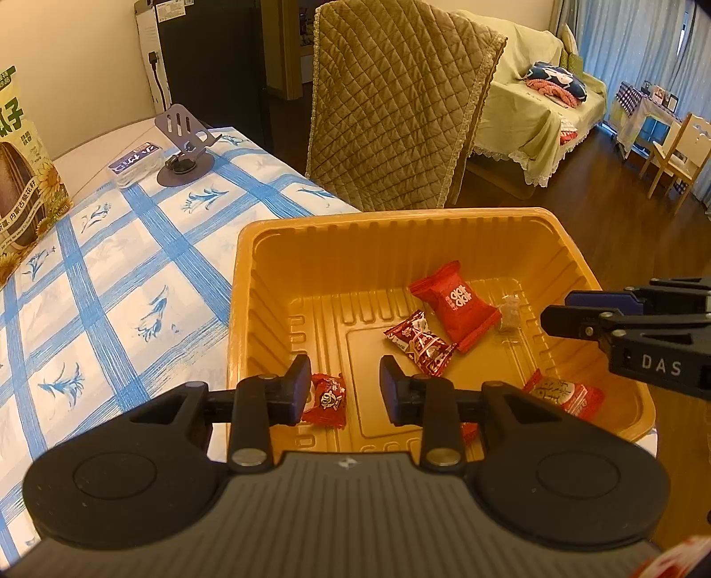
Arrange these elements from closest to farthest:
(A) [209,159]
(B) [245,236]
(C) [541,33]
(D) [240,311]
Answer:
(D) [240,311]
(B) [245,236]
(A) [209,159]
(C) [541,33]

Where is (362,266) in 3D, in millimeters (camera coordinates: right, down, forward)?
(13, -11, 264)

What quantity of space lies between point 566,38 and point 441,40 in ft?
12.138

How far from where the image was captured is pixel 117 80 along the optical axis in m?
0.712

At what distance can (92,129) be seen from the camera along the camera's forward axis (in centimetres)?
74.3

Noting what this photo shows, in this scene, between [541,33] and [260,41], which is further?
[541,33]

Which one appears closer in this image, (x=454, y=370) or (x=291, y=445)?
(x=291, y=445)

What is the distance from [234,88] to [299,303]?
2.561 ft

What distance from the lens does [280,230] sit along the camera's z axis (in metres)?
0.237

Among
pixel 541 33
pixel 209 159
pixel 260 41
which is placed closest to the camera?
pixel 209 159

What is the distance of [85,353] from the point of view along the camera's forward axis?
228 millimetres

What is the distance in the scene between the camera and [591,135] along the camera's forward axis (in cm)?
254.9

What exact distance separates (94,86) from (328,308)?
3.483ft

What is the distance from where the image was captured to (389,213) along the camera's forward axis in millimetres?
248

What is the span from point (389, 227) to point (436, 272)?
0.177 feet

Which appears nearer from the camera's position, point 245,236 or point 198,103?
point 245,236

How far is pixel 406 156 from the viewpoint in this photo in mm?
692

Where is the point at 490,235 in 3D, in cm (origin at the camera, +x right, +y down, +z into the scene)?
(12.2, -3.8, 26.2)

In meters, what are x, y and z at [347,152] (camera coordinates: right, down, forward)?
(0.002, -0.322, 0.790)

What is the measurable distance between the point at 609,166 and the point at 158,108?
10.693 feet

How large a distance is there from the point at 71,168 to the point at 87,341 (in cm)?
44.3

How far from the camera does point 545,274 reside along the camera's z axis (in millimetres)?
259

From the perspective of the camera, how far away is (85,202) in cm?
36.8
